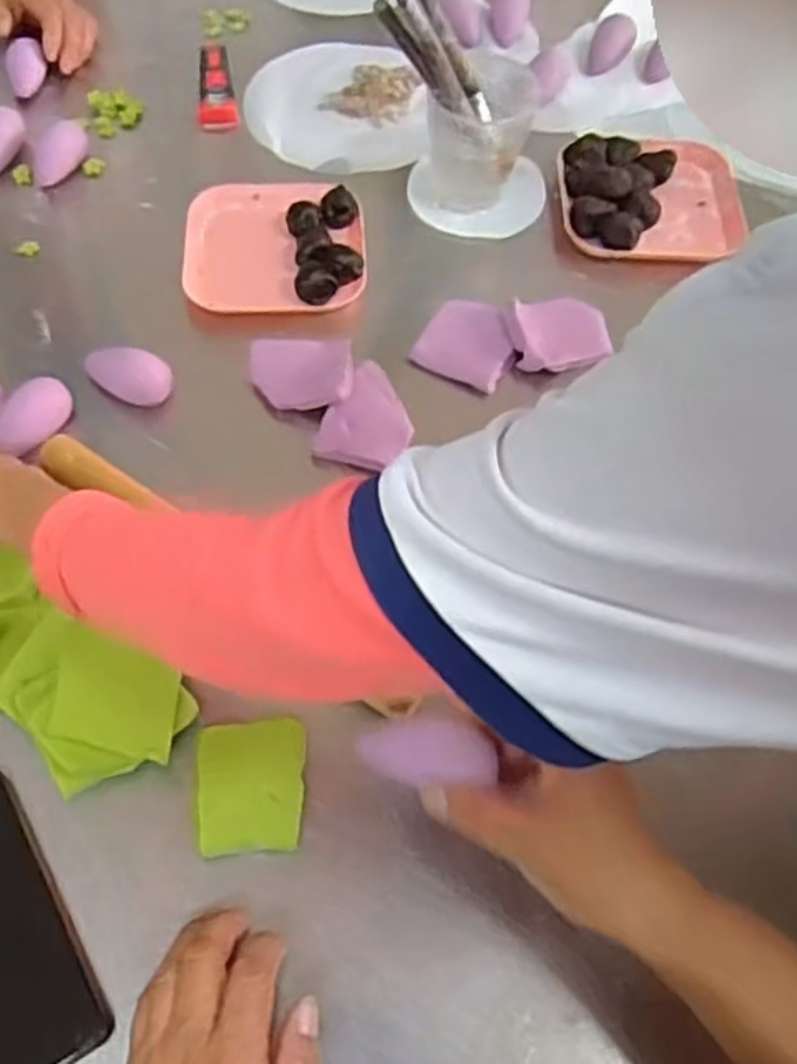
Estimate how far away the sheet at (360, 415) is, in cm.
63.0
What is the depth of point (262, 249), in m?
0.702
